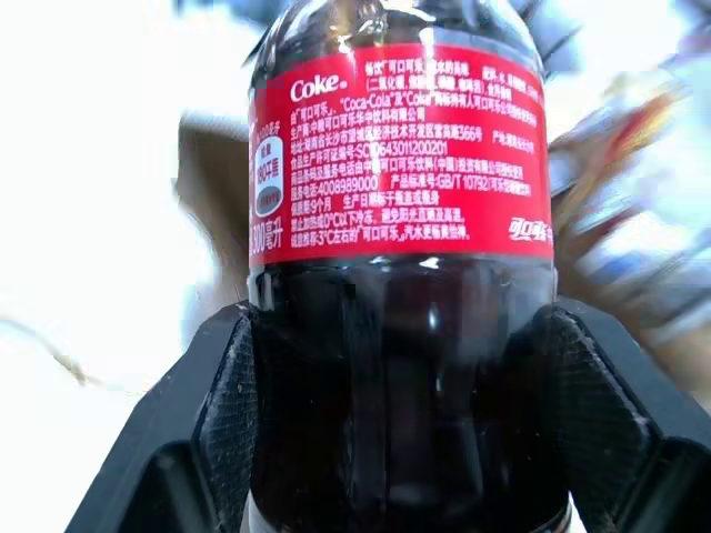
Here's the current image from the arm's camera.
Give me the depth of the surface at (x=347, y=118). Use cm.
7.2 cm
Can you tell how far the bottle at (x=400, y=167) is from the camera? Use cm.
7.1 cm
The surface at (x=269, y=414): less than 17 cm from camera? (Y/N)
Y
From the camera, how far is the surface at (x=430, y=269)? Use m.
0.070 m
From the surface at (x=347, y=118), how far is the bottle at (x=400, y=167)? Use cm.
1.2 cm
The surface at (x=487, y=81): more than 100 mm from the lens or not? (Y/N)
N
